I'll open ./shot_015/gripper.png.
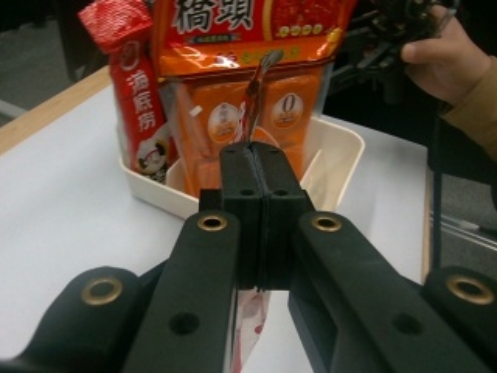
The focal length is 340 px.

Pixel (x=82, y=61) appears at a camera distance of 140.9 cm.
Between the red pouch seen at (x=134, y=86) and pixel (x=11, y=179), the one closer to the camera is the red pouch seen at (x=134, y=86).
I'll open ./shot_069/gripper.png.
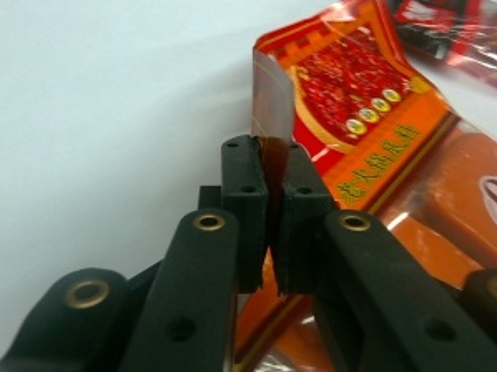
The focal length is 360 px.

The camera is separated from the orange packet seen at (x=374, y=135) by 15.6 cm.
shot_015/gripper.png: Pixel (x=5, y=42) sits 200.8 cm from the camera.
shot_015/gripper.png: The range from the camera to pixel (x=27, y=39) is 206.4 cm.
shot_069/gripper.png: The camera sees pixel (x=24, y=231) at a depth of 11.3 cm.
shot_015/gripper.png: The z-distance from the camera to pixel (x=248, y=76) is 28.9 cm.
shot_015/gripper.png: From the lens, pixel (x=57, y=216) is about 35.0 cm away.
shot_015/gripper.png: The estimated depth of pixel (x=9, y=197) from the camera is 36.0 cm.
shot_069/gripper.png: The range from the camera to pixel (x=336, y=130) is 15.5 cm.
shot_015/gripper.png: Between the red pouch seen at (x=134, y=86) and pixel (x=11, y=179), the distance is 21.6 cm.
